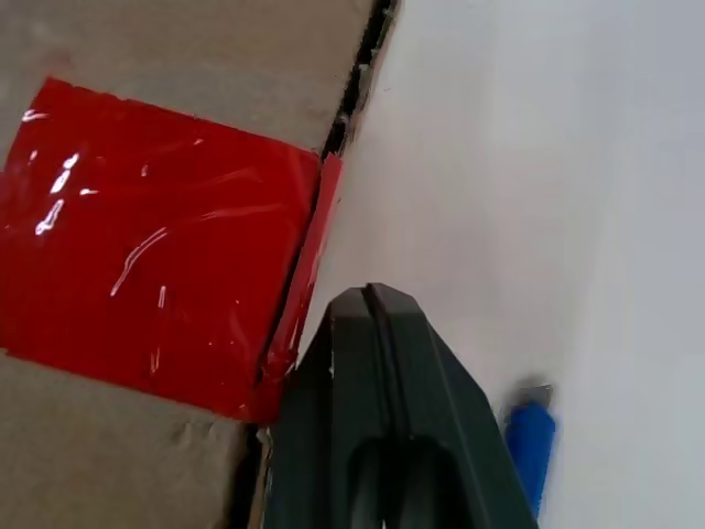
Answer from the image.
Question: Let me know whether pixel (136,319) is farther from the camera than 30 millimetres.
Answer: Yes

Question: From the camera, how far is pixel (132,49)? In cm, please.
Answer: 8.7

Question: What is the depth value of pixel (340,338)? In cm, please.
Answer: 7.7

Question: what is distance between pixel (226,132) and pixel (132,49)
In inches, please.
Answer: 1.1

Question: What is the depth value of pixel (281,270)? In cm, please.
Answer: 7.9

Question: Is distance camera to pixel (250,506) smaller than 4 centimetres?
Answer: No

